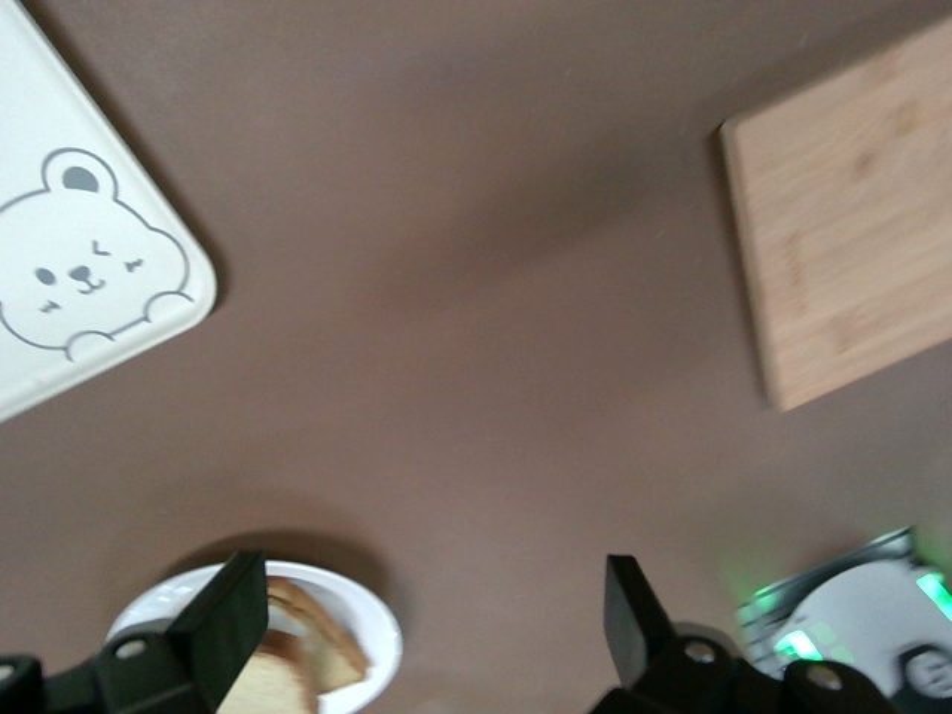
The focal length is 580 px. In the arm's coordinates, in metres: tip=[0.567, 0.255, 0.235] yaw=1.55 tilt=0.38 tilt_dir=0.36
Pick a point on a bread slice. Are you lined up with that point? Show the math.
Bread slice: pixel (338, 661)
Going straight down, the gripper lands at: (404, 286)
Error right in the image ~ -0.079 m
Error up in the image ~ -0.317 m
Image right, in the arm's axes = (cos(yaw), sin(yaw)) = (cos(1.55), sin(1.55)) = (0.021, 1.000)
Image up, in the arm's axes = (-sin(yaw), cos(yaw)) = (-1.000, 0.021)
Move = error right * image right + error up * image up = -0.079 * (0.021, 1.000) + (-0.317) * (-1.000, 0.021) = (0.315, -0.086) m
Goal = tip + move = (0.567, 0.255) + (0.315, -0.086) = (0.882, 0.169) m
Length of the move = sqrt(0.315**2 + (-0.086)**2) = 0.327 m
Lined up (within 0.02 m)? 0.327 >= 0.02, so no
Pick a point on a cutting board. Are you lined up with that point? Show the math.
Cutting board: pixel (841, 167)
Going straight down, the gripper lands at: (404, 286)
Error right in the image ~ 0.286 m
Error up in the image ~ 0.069 m
Image right, in the arm's axes = (cos(yaw), sin(yaw)) = (cos(1.55), sin(1.55)) = (0.021, 1.000)
Image up, in the arm's axes = (-sin(yaw), cos(yaw)) = (-1.000, 0.021)
Move = error right * image right + error up * image up = 0.286 * (0.021, 1.000) + 0.069 * (-1.000, 0.021) = (-0.063, 0.287) m
Goal = tip + move = (0.567, 0.255) + (-0.063, 0.287) = (0.504, 0.542) m
Length of the move = sqrt((-0.063)**2 + 0.287**2) = 0.294 m
Lined up (within 0.02 m)? 0.294 >= 0.02, so no
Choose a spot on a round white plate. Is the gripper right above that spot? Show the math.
Round white plate: pixel (348, 601)
Going straight down, the gripper lands at: (404, 286)
Error right in the image ~ -0.065 m
Error up in the image ~ -0.259 m
Image right, in the arm's axes = (cos(yaw), sin(yaw)) = (cos(1.55), sin(1.55)) = (0.021, 1.000)
Image up, in the arm's axes = (-sin(yaw), cos(yaw)) = (-1.000, 0.021)
Move = error right * image right + error up * image up = -0.065 * (0.021, 1.000) + (-0.259) * (-1.000, 0.021) = (0.258, -0.070) m
Goal = tip + move = (0.567, 0.255) + (0.258, -0.070) = (0.825, 0.185) m
Length of the move = sqrt(0.258**2 + (-0.070)**2) = 0.267 m
Lined up (within 0.02 m)? 0.267 >= 0.02, so no
